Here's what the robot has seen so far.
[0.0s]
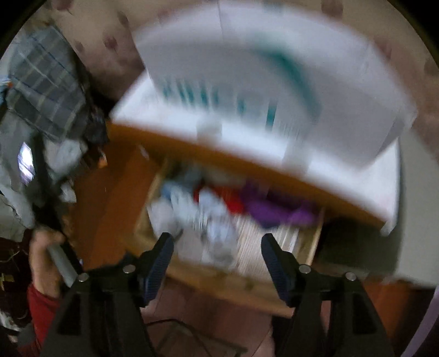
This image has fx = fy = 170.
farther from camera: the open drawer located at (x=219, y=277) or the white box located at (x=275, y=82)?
The open drawer, I'd say.
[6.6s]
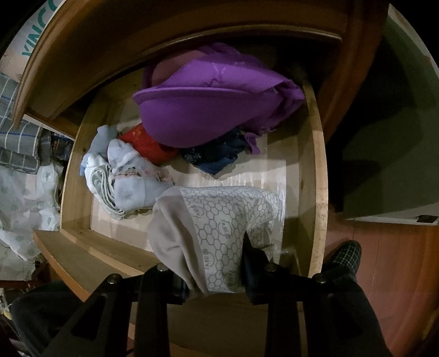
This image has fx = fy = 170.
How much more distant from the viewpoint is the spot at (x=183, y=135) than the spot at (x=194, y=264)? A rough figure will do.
Depth difference is 4 cm.
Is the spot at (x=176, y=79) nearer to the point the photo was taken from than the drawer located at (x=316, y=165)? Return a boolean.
true
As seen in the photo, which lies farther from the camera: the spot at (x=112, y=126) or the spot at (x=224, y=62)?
The spot at (x=112, y=126) is the more distant one.
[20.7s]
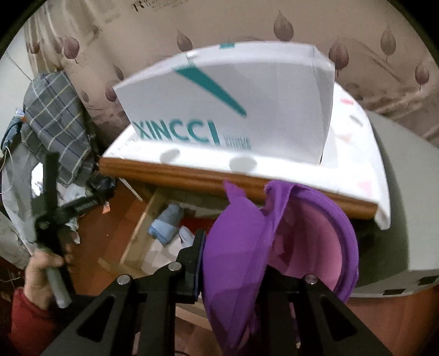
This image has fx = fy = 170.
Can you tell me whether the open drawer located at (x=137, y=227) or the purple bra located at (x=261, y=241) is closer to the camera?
The purple bra is closer.
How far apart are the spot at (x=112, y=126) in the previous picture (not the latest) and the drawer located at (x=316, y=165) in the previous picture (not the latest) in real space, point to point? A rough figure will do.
35 cm or so.
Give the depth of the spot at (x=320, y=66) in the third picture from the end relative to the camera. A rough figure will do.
Roughly 7 cm.
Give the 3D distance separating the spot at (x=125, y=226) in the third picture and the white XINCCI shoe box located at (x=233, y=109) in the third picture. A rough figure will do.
Close to 83 cm.
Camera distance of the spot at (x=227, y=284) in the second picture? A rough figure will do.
Looks like 9 cm.
